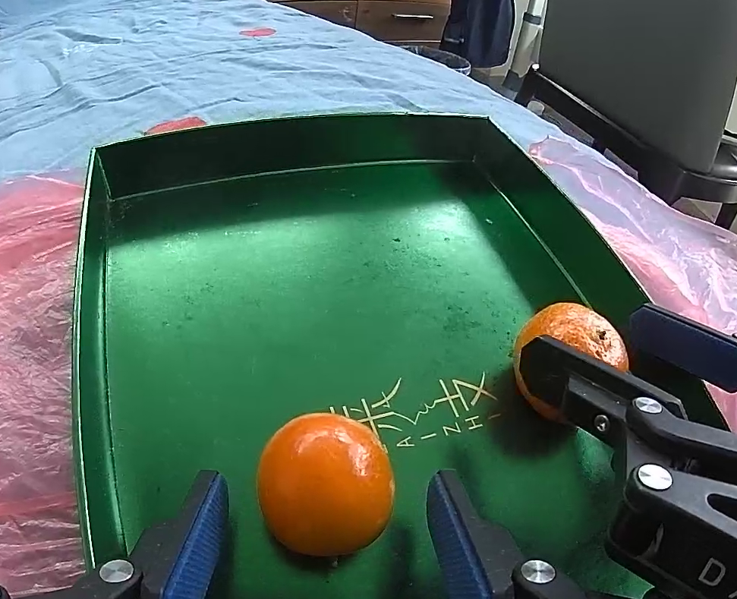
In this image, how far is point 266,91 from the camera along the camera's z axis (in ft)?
1.089

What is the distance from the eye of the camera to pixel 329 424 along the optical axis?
11.4 cm

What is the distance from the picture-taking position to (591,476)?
150mm

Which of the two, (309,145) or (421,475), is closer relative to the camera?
(421,475)

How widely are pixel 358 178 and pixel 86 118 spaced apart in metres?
0.229

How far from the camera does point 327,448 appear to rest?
0.108m

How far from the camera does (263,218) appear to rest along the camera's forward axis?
0.705 feet

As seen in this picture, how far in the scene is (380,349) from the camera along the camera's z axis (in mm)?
173

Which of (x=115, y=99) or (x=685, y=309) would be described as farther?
(x=115, y=99)

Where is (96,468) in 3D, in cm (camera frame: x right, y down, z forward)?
(-7.6, 4.6, 10.8)

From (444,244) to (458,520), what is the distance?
0.150m

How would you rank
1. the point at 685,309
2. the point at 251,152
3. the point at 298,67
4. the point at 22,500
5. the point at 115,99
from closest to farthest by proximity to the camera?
the point at 22,500 → the point at 685,309 → the point at 251,152 → the point at 115,99 → the point at 298,67

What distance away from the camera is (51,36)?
1.699ft

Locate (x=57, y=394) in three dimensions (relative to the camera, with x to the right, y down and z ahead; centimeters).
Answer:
(-10.9, 3.1, 13.5)

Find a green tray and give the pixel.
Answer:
(93, 335)

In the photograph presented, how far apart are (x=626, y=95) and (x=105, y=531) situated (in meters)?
0.878

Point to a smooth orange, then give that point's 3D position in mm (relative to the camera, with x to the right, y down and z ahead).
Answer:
[325,483], at (-10, 43, 104)

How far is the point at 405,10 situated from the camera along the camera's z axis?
141.6cm

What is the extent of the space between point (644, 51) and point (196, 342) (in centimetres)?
80.5
